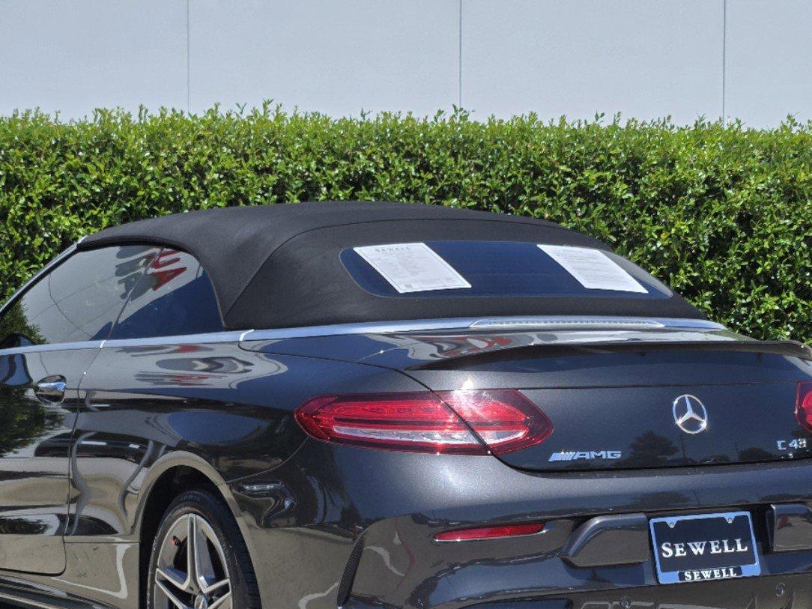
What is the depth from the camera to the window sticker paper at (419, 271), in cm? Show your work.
Edges: (354, 248), (470, 286)
True size across the view: about 37.8 cm
Size in pixels = sqrt((470 - 354)^2 + (286 - 248)^2) = 122 px
Focal length: about 1610 px
Distance from the camera = focal length * true size / size in pixels = 1610 * 37.8 / 122 = 498.8 cm
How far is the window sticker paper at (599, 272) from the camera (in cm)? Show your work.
Edges: (538, 245), (647, 292)
True size across the view: about 39.2 cm
Size in pixels = sqrt((647 - 538)^2 + (292 - 245)^2) = 119 px
Distance from the camera = focal length * true size / size in pixels = 1610 * 39.2 / 119 = 530.4 cm
